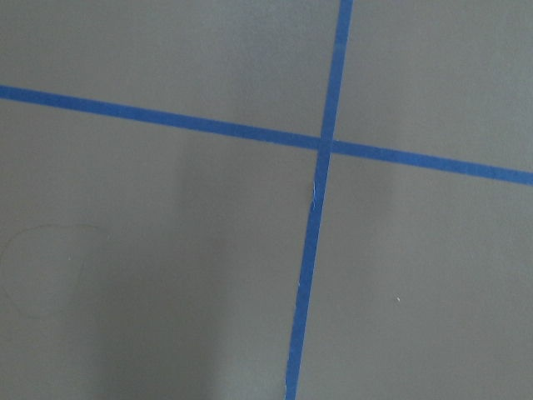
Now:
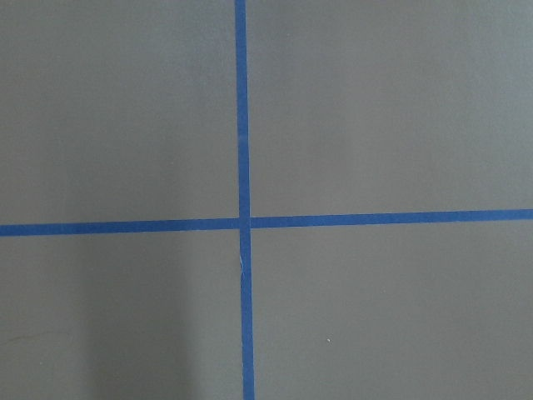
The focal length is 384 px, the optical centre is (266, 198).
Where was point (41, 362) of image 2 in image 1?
[68, 259]
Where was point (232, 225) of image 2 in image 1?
[312, 144]
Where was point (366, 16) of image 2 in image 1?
out of view
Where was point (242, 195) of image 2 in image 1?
[328, 112]
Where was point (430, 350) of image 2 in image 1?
[515, 333]
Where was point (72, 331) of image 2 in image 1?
[110, 230]
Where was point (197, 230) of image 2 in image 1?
[270, 143]
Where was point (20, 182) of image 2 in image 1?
[81, 51]
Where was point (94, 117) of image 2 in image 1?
out of view
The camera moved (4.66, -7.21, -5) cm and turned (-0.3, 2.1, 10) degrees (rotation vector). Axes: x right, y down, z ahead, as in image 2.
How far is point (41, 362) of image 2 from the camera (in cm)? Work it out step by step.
Same point in image 1: (68, 259)
Lens distortion: small
Corrected for the turn = (68, 259) rotated by (0.3, -2.1, -10) degrees = (64, 293)
Disparity in y = 293 - 362 = -69 px
Pixels from centre = 293 - 198 = 95 px
Depth = (focal length * move down - pixels from centre * move ahead) / disparity = (384 * (-7.21) - 95 * (-5)) / (-69) = (-2768.64 - (-475)) / (-69) = -2293.64 / (-69) = 33.2 cm
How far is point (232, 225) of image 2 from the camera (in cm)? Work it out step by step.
Same point in image 1: (312, 144)
Lens distortion: small
Corrected for the turn = (312, 144) rotated by (0.3, -2.1, -10) degrees = (288, 136)
Disparity in y = 136 - 225 = -89 px
Pixels from centre = 136 - 198 = -62 px
Depth = (focal length * move down - pixels from centre * move ahead) / disparity = (384 * (-7.21) - (-62) * (-5)) / (-89) = (-2768.64 - 310) / (-89) = -3078.64 / (-89) = 34.6 cm
